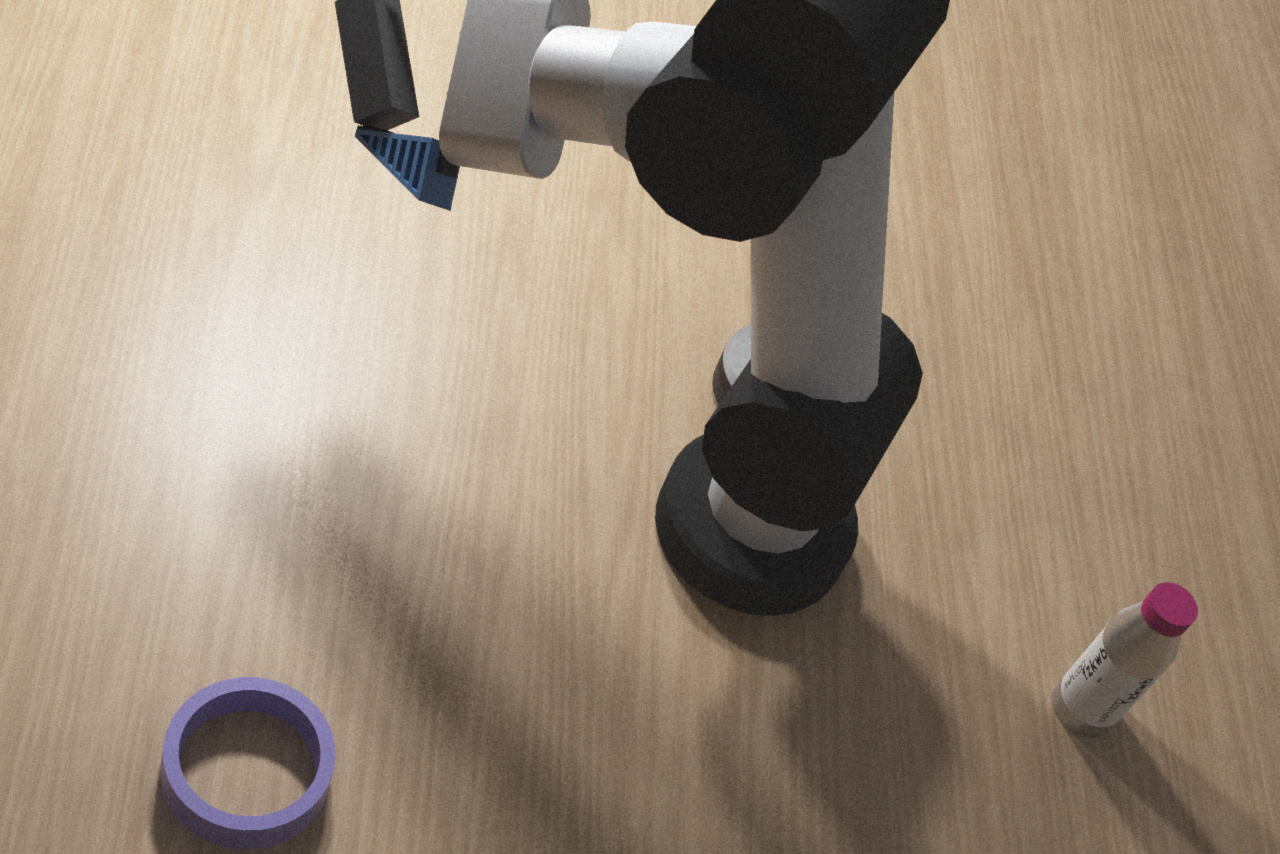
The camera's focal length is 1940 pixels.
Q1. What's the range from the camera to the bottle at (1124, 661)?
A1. I'd estimate 45.8 inches.

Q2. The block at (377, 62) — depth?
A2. Looks like 44.0 inches.

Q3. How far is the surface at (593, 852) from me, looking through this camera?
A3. The surface at (593, 852) sits about 43.1 inches away.

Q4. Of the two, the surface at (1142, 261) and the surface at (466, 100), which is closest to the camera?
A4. Should be the surface at (466, 100).

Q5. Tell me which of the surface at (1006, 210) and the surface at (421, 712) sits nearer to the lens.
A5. The surface at (421, 712).

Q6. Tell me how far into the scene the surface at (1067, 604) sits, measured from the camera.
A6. It's roughly 50.7 inches from the lens.

